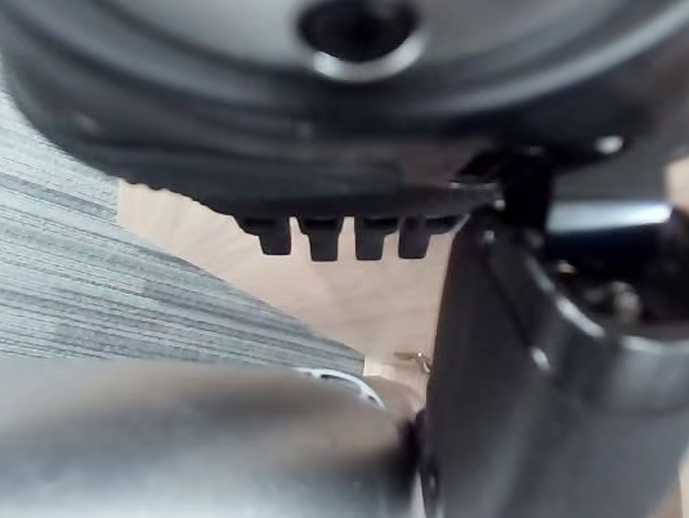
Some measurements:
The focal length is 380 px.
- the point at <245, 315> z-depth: 60.2 centimeters
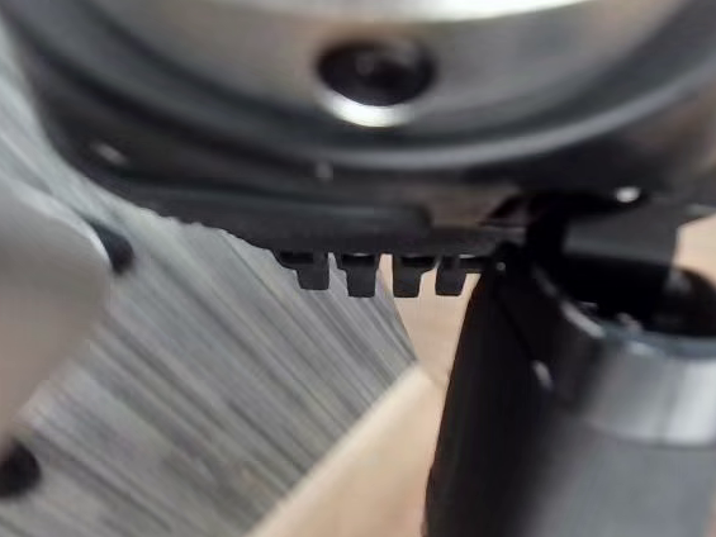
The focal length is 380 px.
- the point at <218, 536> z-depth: 61.7 centimeters
